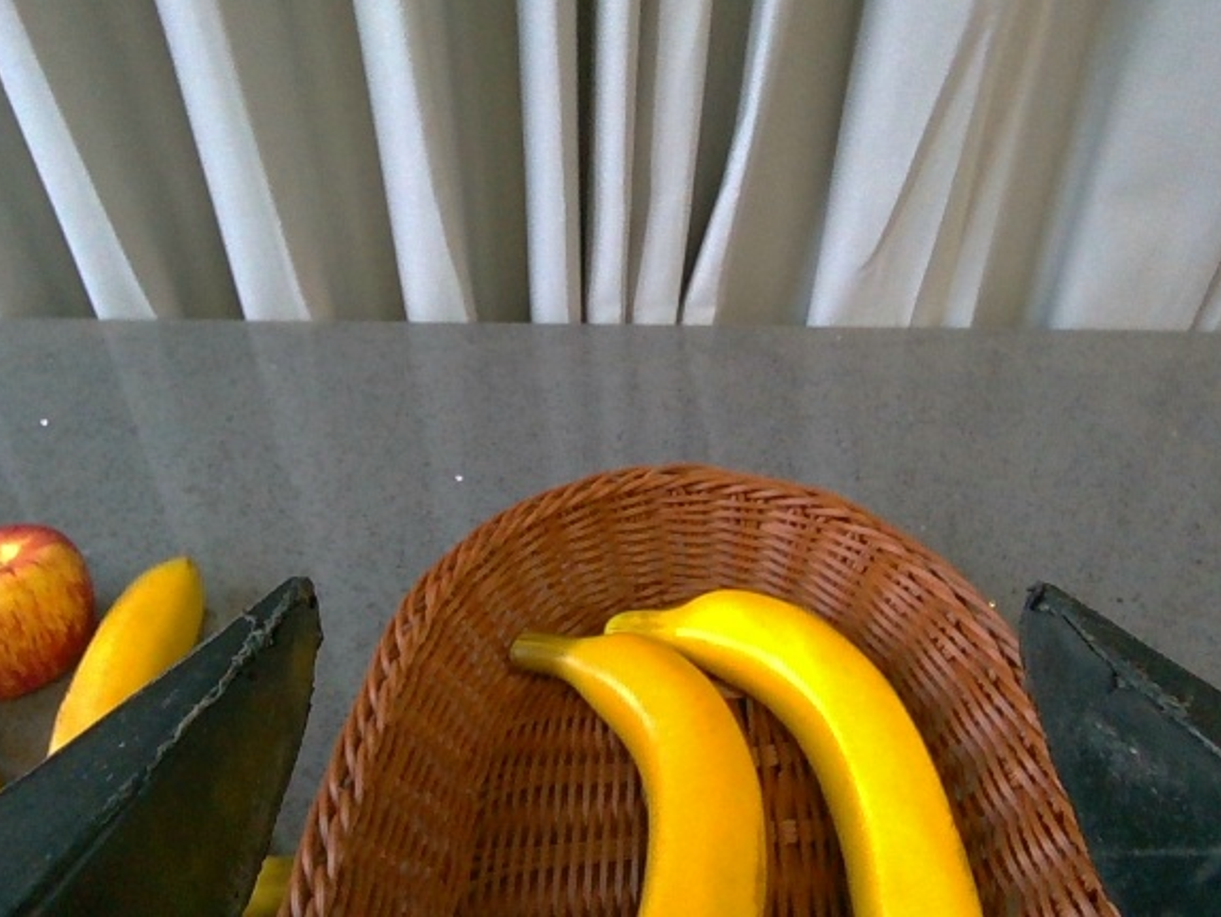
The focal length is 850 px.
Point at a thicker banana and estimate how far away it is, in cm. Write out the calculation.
Position in the image: (147, 630)
Endpoints: (53, 725), (199, 579)
Span in pixels = sqrt((199 - 53)^2 + (725 - 579)^2) = 206 px
Actual span: about 8.8 cm
Distance from the camera = focal length * actual span / span in pixels = 850 * 8.8 / 206 = 36.3 cm
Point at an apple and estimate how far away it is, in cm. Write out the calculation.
Position in the image: (7, 596)
Endpoints: (7, 526), (7, 698)
Span in pixels = 698 - 526 = 172 px
Actual span: about 7.8 cm
Distance from the camera = focal length * actual span / span in pixels = 850 * 7.8 / 172 = 38.5 cm
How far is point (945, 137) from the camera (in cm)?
55.4
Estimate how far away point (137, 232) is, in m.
0.664
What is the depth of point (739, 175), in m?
0.581
